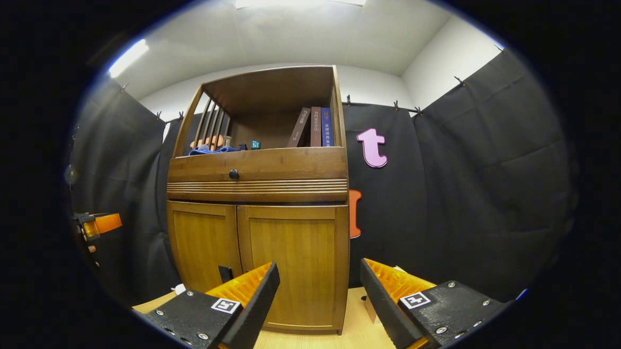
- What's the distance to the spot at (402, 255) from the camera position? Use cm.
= 85.9
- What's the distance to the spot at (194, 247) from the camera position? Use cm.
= 38.9
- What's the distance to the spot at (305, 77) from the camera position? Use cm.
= 65.6
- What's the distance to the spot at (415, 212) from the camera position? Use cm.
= 92.5
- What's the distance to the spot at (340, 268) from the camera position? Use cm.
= 37.2
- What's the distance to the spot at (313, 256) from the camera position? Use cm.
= 38.6
